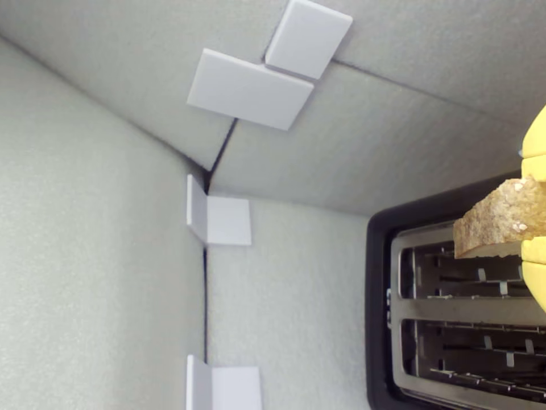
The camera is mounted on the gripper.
Query: I need the actual distance from point <74, 157> to point <18, 53>, not the on-screen one. In meters, please.
Result: 0.109 metres
Query: Tell me the distance from the camera to point <18, 53>. In meters, please.
Result: 0.404 metres
Query: How far into the scene is point <375, 201>, counting from the camera in meters?
Result: 0.660 metres
